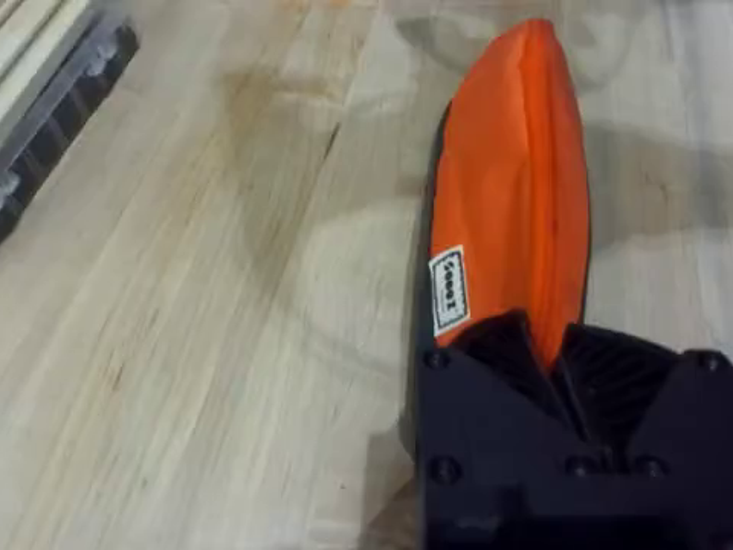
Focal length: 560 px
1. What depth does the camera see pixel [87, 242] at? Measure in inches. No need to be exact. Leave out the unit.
12
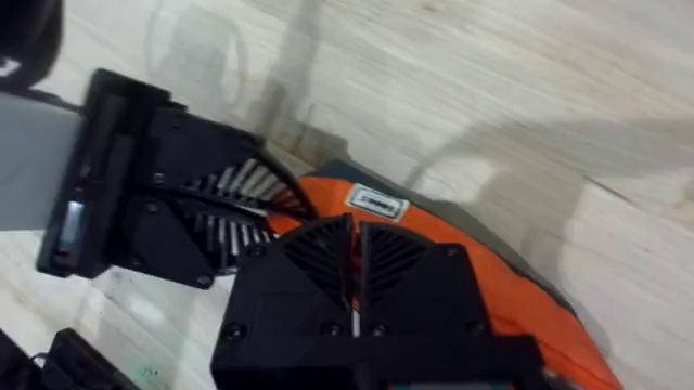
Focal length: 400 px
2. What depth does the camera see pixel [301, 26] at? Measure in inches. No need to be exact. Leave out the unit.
13
